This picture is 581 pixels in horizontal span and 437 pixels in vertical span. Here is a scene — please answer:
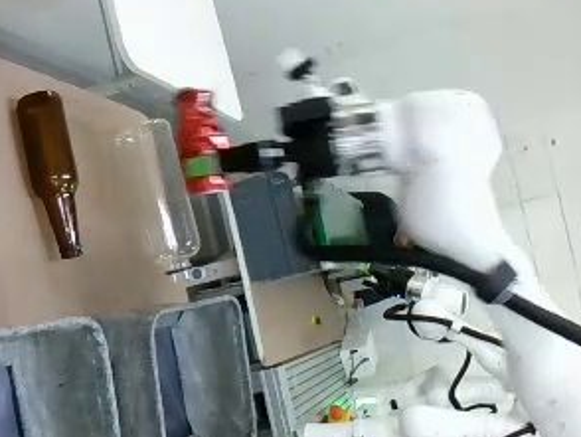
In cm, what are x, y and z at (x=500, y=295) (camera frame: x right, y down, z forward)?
(21.7, 7.4, 71.2)

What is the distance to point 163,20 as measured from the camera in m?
1.377

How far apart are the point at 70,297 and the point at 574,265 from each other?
123.61 inches

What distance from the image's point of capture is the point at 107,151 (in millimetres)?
1004

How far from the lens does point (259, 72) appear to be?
386.8 cm

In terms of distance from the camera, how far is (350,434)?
7.543 ft

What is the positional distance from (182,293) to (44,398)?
1.587ft

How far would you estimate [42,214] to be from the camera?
2.637ft

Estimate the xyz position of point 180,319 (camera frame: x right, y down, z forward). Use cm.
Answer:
(-15.5, 14.4, 100.8)

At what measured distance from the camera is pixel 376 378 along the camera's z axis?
281.6cm

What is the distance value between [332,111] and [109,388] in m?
0.389

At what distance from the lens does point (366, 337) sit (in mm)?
2887

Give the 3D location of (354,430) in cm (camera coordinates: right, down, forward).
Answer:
(23.2, 70.7, 235.8)

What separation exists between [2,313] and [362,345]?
2281 mm

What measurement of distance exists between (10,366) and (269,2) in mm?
2787

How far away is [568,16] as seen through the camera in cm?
355.9

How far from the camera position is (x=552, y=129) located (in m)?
3.545

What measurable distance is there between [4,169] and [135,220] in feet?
0.988
